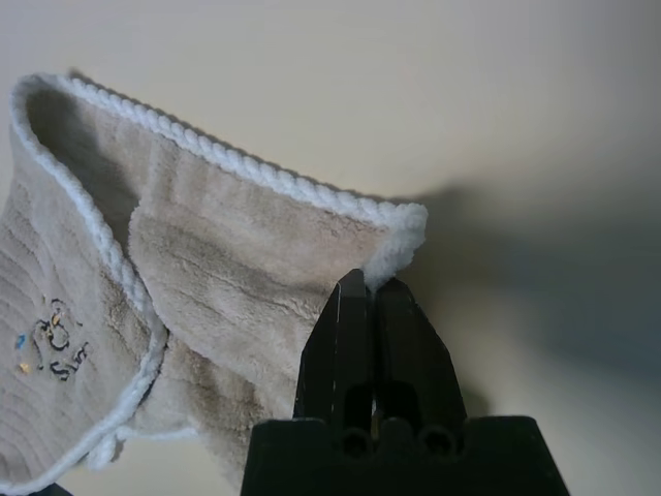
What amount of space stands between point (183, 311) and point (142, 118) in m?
0.101

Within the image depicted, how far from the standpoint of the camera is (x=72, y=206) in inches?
8.32

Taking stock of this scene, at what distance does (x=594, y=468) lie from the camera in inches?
5.44

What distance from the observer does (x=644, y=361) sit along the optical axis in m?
0.127

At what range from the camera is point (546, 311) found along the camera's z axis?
138 mm

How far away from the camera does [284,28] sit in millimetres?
170

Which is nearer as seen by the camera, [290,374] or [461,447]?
[461,447]

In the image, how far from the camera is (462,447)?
63 mm

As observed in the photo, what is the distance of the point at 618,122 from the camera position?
0.395 feet

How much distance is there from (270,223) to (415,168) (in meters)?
0.062

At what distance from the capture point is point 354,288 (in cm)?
11.9

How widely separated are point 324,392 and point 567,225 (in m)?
0.101

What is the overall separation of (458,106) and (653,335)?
9.6cm

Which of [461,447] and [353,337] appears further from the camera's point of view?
[353,337]

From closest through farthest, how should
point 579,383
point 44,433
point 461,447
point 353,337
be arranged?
point 461,447 → point 353,337 → point 579,383 → point 44,433

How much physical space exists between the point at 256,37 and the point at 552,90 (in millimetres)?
122

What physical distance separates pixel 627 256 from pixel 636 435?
59 mm

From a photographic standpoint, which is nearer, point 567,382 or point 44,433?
point 567,382

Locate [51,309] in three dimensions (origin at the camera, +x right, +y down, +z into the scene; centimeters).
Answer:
(-16.9, 3.5, 24.8)

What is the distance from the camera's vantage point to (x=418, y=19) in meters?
0.143

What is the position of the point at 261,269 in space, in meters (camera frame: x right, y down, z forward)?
(-0.027, 0.007, 0.173)

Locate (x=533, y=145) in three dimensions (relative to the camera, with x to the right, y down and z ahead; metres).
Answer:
(0.069, -0.035, 0.132)

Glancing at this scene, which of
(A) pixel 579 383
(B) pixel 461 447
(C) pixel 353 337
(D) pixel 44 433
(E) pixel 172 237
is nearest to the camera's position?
(B) pixel 461 447
